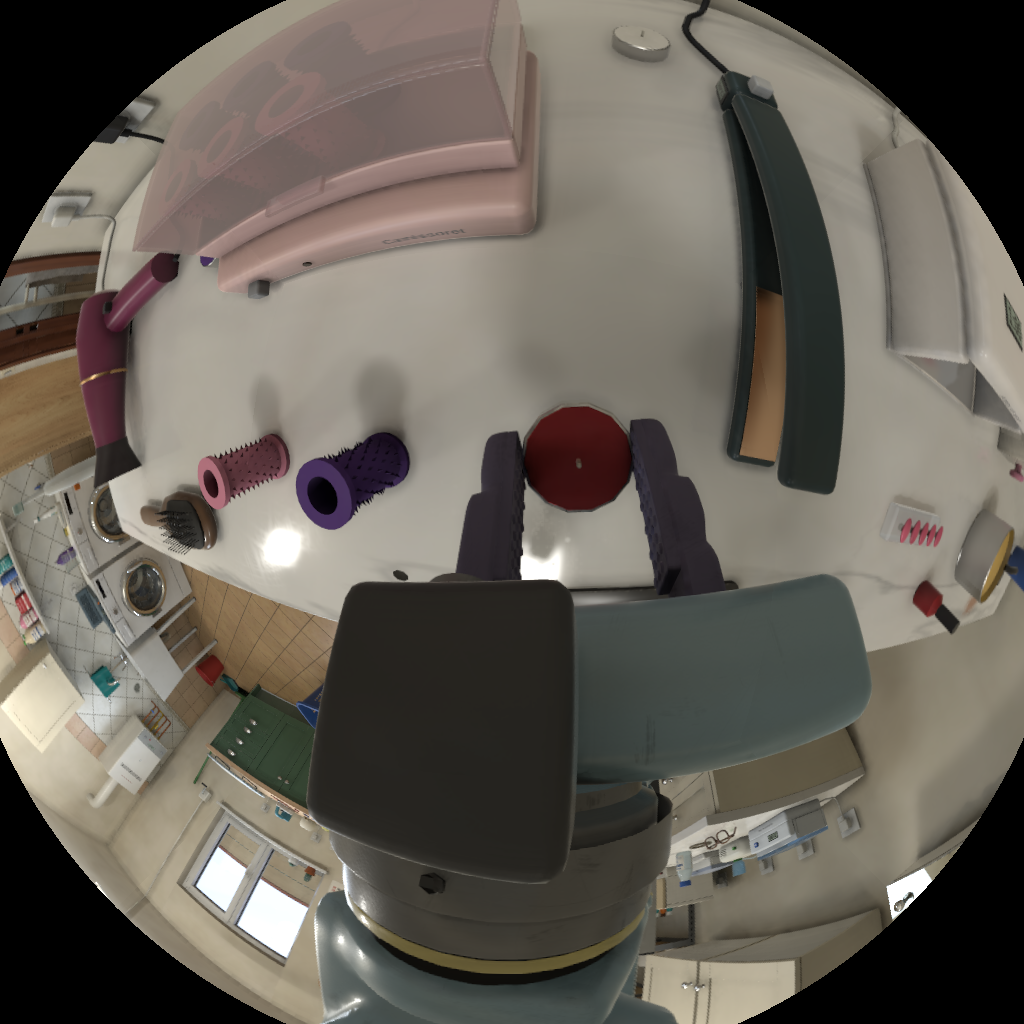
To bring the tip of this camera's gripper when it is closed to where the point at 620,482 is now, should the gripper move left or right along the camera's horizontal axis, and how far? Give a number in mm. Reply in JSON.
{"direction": "right", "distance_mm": 31}

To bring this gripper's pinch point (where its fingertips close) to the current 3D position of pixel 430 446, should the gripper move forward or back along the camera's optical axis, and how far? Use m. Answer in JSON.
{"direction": "forward", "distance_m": 0.068}

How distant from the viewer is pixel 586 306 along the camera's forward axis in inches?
5.62

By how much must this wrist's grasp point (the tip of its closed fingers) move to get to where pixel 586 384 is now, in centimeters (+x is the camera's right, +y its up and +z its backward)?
(3.3, 4.1, -4.2)

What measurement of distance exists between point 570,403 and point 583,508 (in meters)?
0.035

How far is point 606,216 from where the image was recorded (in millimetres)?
120

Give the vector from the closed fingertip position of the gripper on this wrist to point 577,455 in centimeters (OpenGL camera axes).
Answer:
(1.7, -0.5, 1.1)

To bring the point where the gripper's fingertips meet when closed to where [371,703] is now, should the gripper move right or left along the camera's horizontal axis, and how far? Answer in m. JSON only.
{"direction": "left", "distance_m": 0.020}

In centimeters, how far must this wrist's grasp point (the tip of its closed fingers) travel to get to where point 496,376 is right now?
6.8

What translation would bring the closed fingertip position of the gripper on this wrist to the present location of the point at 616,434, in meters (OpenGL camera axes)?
(0.029, 0.002, 0.016)

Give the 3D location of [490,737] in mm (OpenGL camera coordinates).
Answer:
(-2, -22, -28)

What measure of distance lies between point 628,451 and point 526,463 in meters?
0.033

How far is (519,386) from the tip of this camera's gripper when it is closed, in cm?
6.3

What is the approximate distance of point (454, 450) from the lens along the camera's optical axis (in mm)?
183

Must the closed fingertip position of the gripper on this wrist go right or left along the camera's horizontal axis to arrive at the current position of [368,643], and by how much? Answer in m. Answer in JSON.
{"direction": "left", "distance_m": 0.022}

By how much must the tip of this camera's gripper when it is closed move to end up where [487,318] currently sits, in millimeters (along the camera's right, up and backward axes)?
(-17, 76, -36)

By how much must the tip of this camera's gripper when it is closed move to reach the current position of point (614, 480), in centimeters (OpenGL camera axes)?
(2.9, -1.2, 1.0)

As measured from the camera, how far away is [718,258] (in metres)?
0.117

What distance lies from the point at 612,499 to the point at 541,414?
0.121 feet

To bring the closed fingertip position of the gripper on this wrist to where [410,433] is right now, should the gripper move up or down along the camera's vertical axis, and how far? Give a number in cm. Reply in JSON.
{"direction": "up", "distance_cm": 2.2}
